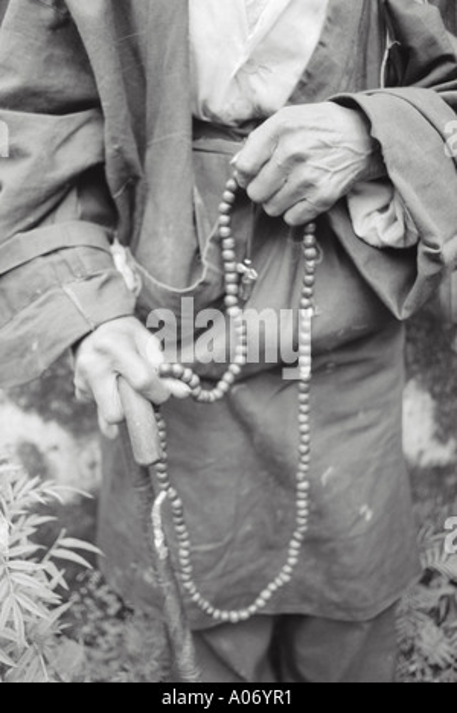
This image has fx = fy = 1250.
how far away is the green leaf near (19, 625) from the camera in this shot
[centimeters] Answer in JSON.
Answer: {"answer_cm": 94.5}
